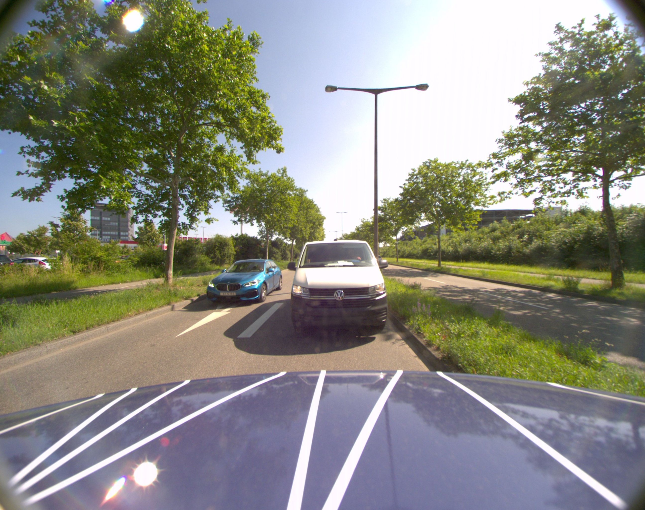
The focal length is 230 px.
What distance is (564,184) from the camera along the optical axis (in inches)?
473

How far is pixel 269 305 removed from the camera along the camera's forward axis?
25.4 feet

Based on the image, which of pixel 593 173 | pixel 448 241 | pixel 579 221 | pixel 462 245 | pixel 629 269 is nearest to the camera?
pixel 593 173

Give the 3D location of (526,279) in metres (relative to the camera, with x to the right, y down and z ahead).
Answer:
(12.60, 1.36, 14.06)

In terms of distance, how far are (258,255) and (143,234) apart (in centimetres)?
1567

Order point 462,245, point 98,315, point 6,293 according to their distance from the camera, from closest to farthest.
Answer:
point 98,315, point 6,293, point 462,245

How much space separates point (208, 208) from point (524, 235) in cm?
3729

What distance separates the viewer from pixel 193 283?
12.2 meters

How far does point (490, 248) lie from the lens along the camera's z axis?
31.9m

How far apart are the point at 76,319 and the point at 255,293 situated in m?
3.99

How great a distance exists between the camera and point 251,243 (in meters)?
36.0

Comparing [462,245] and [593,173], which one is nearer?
[593,173]

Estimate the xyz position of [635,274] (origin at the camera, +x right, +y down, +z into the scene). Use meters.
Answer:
(20.44, 1.10, 14.84)

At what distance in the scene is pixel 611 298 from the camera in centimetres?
783

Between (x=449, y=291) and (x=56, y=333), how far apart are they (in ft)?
41.5

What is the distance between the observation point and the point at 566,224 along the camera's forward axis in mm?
25013

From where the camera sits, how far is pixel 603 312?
22.6ft

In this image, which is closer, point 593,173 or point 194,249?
point 593,173

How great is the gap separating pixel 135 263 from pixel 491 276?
81.8ft

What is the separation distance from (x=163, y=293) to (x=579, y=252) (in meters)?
30.4

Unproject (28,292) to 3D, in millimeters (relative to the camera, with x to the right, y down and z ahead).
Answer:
(-12907, 1512, 9890)

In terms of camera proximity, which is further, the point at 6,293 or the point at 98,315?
the point at 6,293

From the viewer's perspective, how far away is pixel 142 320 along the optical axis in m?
5.72
